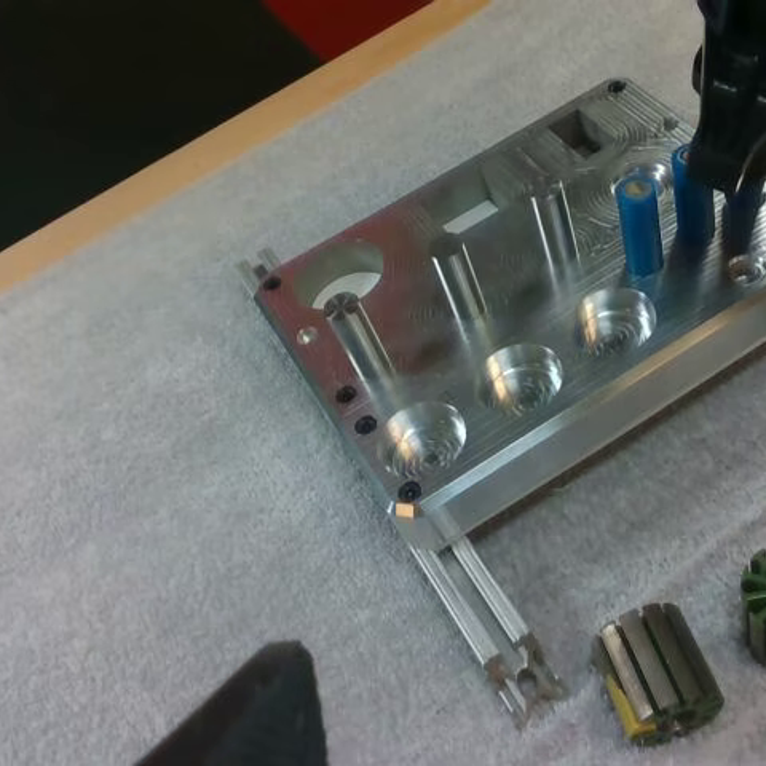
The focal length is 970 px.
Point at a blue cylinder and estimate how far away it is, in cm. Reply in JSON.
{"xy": [637, 190], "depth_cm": 41.8}
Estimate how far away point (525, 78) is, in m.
0.65
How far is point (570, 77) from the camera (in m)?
0.64
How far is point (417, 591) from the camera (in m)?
0.44
